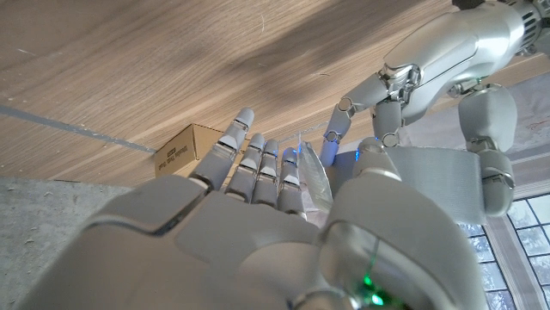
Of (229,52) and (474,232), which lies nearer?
(229,52)

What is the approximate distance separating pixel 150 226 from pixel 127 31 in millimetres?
217

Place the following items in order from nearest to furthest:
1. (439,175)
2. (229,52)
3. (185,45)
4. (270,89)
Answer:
(439,175) < (185,45) < (229,52) < (270,89)

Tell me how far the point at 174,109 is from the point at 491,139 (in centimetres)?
38.6

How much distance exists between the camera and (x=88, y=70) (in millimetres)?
211

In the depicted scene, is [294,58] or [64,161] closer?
[294,58]

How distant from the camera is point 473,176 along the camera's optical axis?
0.151 m

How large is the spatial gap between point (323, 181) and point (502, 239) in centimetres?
69.9

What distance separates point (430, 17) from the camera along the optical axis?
10.56 inches

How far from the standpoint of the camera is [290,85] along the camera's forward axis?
0.324m

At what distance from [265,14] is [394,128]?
0.172 meters

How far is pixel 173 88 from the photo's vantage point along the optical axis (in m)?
0.263

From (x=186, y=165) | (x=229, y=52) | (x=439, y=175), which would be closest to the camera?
(x=439, y=175)

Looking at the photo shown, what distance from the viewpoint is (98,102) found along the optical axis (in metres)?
0.252

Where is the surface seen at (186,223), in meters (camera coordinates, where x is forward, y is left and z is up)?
(0.060, 0.029, -0.018)

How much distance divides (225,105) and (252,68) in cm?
8.6

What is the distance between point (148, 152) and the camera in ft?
1.319

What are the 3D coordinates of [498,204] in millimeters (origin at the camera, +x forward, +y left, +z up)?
(152, -175, -31)

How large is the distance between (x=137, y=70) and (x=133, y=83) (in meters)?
0.023

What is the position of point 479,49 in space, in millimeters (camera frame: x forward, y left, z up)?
(162, -171, 88)

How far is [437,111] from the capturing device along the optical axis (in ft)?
2.086

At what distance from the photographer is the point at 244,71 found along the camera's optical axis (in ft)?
0.888

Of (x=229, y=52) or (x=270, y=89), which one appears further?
(x=270, y=89)
